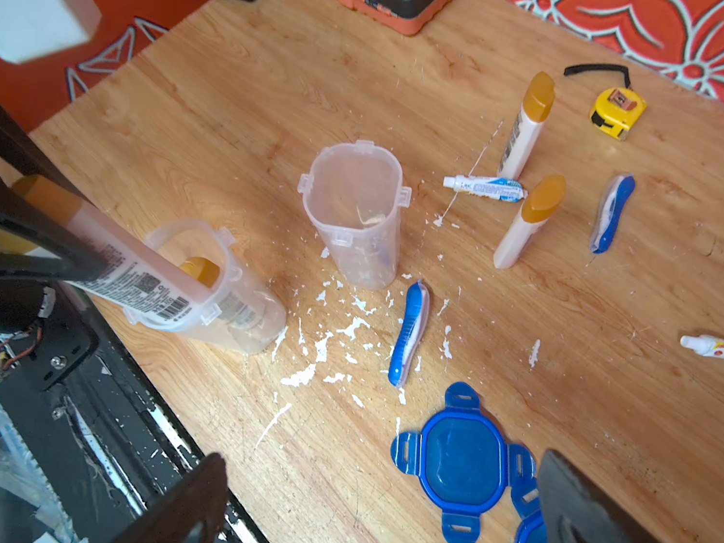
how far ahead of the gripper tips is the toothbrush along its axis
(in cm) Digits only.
22.0

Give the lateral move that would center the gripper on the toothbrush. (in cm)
2.4 right

